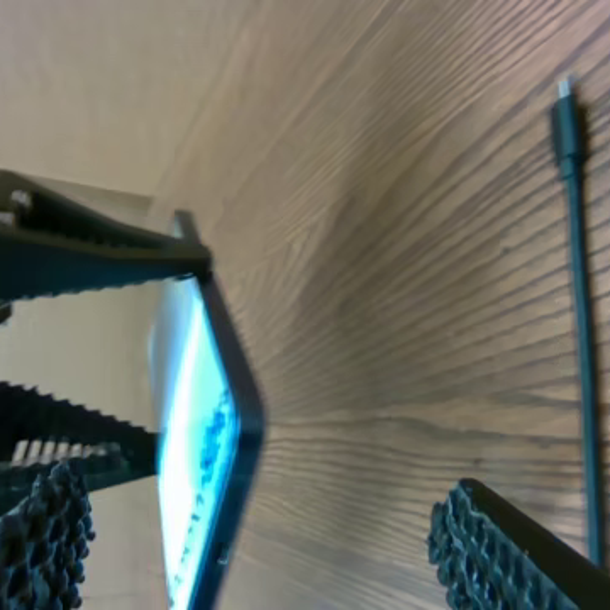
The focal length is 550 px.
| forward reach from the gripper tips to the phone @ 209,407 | 0.040 meters. |
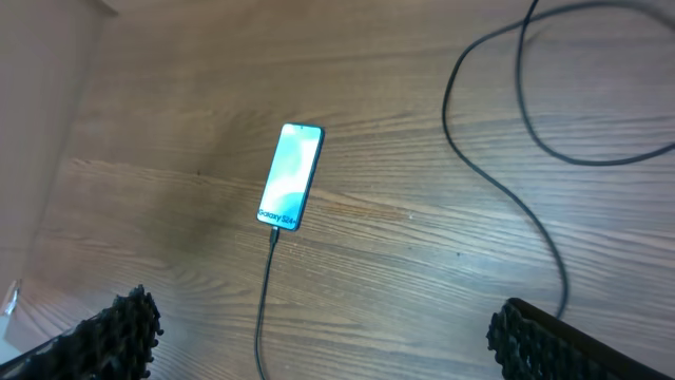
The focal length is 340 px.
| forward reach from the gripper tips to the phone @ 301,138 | 0.434 meters. |
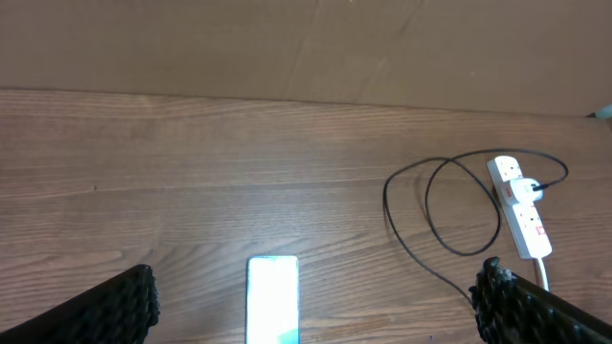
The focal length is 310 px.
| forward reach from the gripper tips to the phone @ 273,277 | 0.273 meters. |
